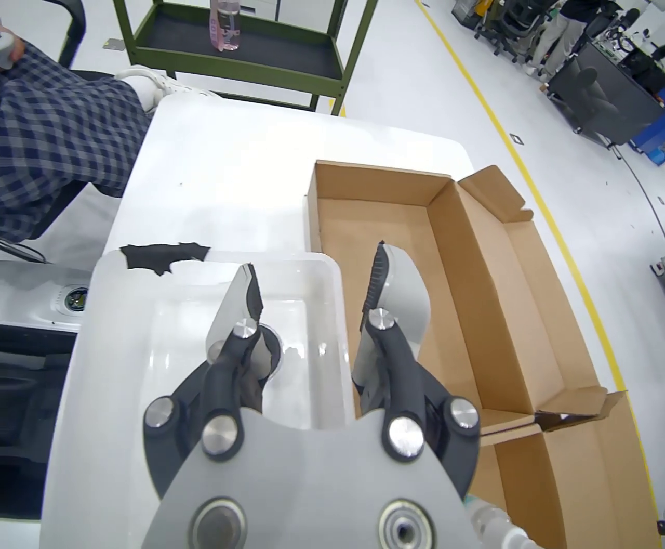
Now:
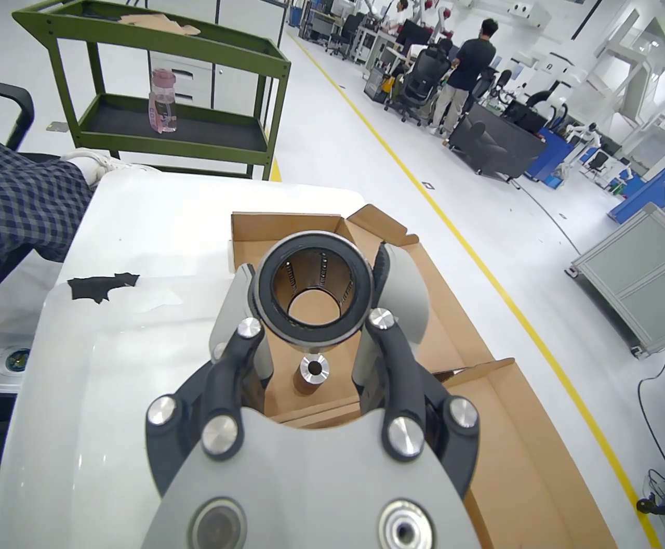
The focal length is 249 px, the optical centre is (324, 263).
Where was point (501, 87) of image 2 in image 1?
[623, 29]
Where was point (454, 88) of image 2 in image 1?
[567, 18]
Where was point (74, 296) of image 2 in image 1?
[129, 265]
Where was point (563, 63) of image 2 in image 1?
out of view
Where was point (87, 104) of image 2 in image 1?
[143, 14]
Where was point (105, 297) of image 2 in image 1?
[167, 269]
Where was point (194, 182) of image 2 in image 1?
[264, 115]
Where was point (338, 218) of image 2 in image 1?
[447, 179]
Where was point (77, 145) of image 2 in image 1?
[132, 63]
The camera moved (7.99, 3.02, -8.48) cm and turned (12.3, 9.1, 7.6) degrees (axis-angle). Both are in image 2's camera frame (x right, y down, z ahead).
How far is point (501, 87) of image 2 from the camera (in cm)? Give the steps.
Match in image 1: (623, 29)
Lens distortion: too large to triangulate
Depth ≈ 287.7 cm
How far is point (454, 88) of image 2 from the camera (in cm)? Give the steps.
Match in image 1: (567, 18)
Lens distortion: too large to triangulate
Depth ≈ 300.3 cm
